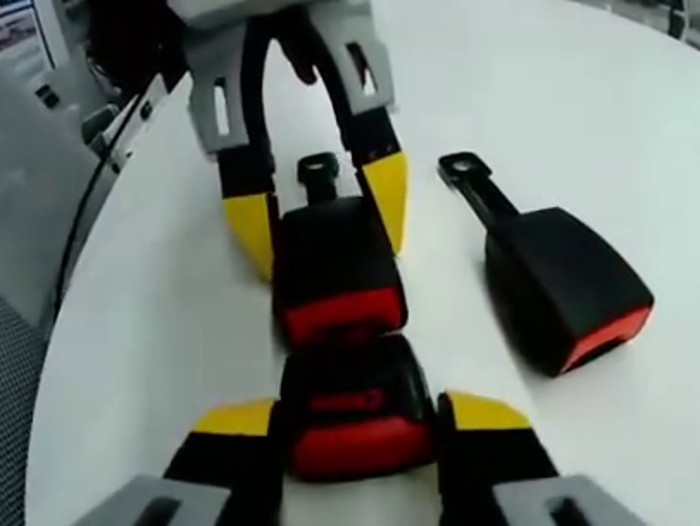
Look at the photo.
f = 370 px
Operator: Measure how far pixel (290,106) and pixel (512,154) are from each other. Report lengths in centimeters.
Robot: 21.8 cm
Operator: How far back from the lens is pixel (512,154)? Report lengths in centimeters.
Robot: 22.2 cm
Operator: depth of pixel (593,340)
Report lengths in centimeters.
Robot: 10.3 cm
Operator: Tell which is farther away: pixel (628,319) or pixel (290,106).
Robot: pixel (290,106)
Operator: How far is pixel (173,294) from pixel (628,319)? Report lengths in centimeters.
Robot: 21.2 cm
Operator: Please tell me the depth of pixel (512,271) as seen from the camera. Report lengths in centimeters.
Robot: 13.4 cm
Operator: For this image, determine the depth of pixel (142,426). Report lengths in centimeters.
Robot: 12.9 cm
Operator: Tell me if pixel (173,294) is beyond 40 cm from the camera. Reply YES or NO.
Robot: NO
